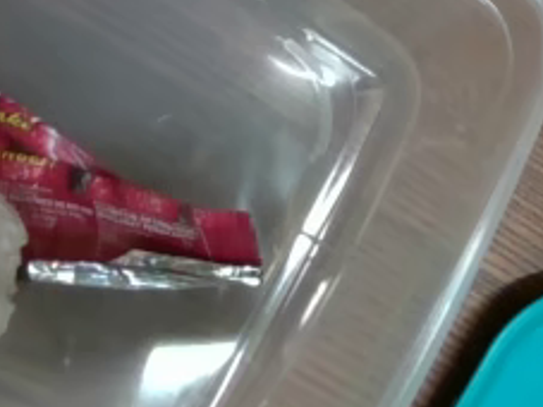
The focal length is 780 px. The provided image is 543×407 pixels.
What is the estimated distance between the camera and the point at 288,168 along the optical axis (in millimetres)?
269

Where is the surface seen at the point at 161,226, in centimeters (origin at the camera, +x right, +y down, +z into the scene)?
(-3.0, 0.7, 22.1)

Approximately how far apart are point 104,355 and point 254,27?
119 mm

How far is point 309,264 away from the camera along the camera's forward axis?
0.27 meters

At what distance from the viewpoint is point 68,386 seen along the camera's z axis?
0.852 ft

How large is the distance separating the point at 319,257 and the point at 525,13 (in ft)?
0.41

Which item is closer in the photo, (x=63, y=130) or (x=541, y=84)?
(x=541, y=84)

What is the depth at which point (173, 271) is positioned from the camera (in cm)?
22.1

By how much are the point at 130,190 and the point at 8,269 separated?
4.0 centimetres

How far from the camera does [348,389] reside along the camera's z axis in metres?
0.28

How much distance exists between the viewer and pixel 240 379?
26.9 centimetres

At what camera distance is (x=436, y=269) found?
17.2 cm

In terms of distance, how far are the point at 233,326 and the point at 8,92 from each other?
10.3 cm

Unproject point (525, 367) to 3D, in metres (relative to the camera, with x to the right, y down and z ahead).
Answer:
(0.097, 0.063, 0.285)

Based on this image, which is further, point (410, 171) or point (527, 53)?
point (410, 171)

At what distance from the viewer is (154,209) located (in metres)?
0.22

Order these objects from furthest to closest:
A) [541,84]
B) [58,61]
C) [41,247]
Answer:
[58,61], [41,247], [541,84]

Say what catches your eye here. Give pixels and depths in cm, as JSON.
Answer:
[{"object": "red sauce packet", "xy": [113, 216], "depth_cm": 22.6}]
